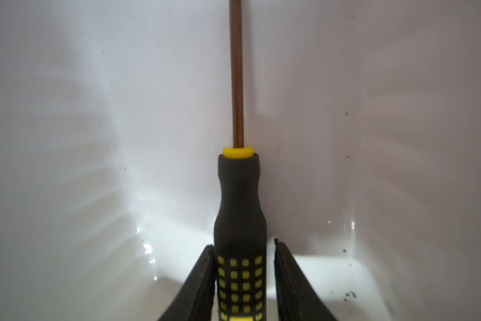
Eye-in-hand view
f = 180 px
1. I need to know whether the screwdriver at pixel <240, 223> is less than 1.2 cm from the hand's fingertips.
No.
